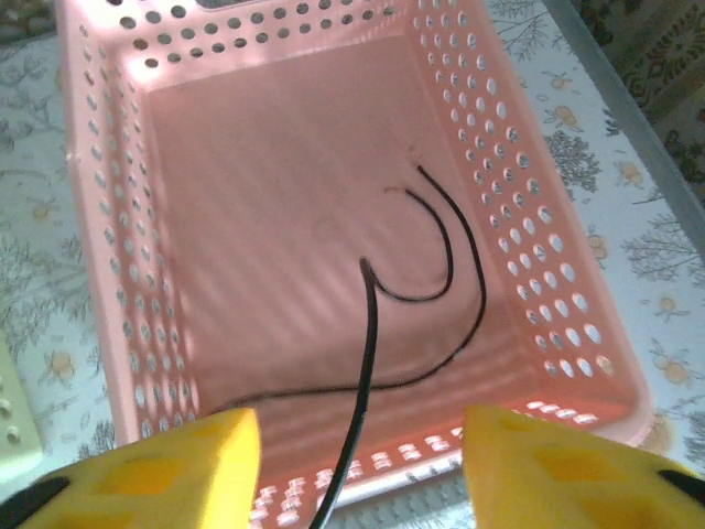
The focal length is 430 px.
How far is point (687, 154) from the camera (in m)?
0.336
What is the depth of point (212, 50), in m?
0.281
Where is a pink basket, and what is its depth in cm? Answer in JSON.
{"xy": [248, 138], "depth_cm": 28.5}
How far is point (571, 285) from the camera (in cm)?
19.8
